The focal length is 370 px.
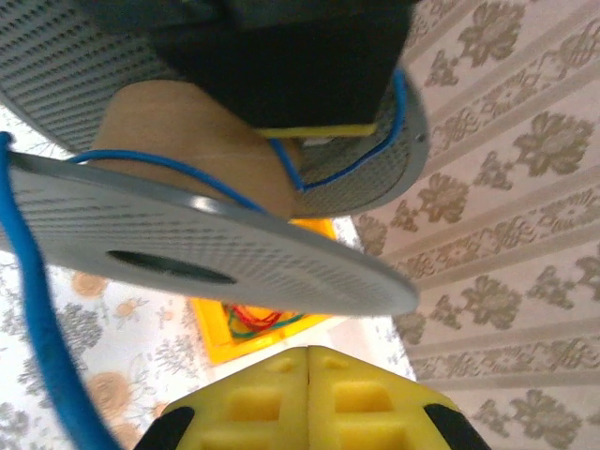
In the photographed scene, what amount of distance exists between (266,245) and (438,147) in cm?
43.6

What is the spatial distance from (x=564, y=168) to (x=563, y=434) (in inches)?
11.73

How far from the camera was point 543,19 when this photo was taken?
0.365 meters

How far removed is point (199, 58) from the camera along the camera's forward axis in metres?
0.078

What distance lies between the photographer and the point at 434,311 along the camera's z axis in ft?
1.674

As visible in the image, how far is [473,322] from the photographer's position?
0.469 m

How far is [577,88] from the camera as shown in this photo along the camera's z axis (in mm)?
353

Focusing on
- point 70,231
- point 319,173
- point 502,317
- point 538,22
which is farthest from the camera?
point 502,317

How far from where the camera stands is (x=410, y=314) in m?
0.541

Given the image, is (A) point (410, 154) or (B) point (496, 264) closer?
(A) point (410, 154)

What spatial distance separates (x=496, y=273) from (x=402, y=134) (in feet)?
1.213

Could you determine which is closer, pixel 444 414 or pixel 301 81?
pixel 444 414

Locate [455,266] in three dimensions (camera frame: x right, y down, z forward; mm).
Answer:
(199, 55, 477)

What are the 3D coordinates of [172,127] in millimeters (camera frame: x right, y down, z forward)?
(-46, -34, 128)

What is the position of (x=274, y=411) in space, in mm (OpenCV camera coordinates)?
(-6, 37, 72)

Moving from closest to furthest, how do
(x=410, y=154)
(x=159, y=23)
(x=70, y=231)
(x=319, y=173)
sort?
(x=159, y=23) < (x=70, y=231) < (x=410, y=154) < (x=319, y=173)

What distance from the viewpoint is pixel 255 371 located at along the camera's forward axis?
76mm

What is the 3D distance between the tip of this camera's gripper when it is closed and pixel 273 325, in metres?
0.344

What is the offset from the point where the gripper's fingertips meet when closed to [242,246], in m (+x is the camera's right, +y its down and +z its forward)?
(-0.017, -0.030, 0.001)

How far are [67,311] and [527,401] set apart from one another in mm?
512

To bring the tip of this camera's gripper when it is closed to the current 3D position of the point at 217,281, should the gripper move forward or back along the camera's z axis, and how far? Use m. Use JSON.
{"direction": "forward", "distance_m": 0.070}

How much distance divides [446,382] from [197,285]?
18.20 inches

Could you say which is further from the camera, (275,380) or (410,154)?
(410,154)

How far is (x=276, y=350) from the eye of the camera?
35.2cm

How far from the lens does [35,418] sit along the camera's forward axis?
0.963 feet

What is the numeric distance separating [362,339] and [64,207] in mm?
392

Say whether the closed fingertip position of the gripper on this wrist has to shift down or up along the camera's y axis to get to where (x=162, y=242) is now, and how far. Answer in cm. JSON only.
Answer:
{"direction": "up", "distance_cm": 3.0}
